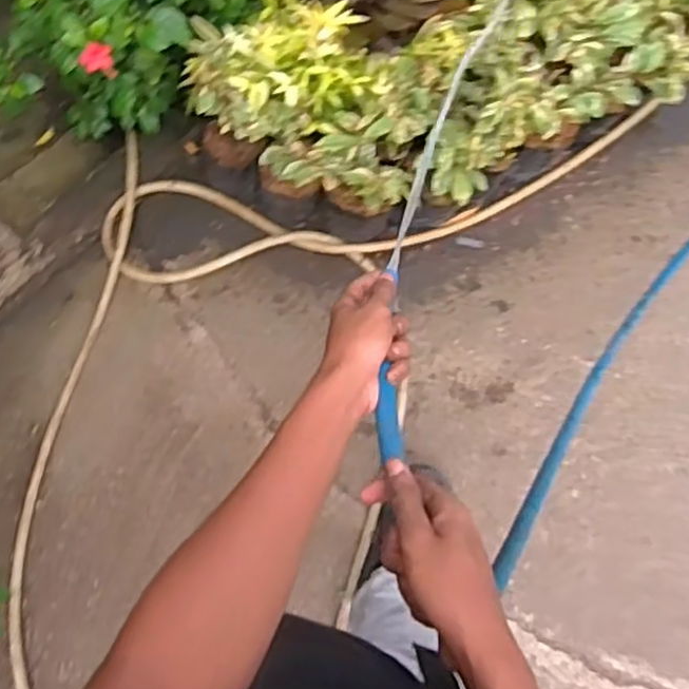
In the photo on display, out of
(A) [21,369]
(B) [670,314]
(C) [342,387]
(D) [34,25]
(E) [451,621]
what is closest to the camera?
(E) [451,621]

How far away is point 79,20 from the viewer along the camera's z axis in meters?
1.239

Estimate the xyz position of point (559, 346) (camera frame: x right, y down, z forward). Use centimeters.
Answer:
(44.5, -1.5, 171.4)

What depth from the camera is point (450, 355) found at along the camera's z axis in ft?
5.432

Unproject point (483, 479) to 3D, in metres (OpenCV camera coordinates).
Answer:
(0.254, 0.245, 1.588)

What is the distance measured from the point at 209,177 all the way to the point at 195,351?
0.403 meters

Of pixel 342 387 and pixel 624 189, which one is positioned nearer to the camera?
pixel 342 387

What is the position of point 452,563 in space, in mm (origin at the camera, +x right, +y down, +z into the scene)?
(61, 132, 519)

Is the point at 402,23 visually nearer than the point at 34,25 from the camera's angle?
No

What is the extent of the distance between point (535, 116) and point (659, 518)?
82.3cm

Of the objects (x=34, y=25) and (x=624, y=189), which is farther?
(x=624, y=189)

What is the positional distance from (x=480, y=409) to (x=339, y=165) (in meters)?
0.577

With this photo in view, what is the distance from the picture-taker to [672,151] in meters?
1.935

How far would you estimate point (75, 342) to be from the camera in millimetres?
1536

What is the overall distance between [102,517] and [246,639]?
1.104 meters

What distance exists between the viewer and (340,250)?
1.676 meters

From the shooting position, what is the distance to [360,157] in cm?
151.1

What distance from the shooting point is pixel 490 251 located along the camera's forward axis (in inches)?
68.63

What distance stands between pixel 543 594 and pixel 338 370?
1115mm

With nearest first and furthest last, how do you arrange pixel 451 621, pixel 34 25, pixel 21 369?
pixel 451 621 → pixel 34 25 → pixel 21 369

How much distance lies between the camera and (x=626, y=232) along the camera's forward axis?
1810 mm

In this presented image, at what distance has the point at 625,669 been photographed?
5.034 feet

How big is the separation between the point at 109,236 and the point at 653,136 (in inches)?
54.31
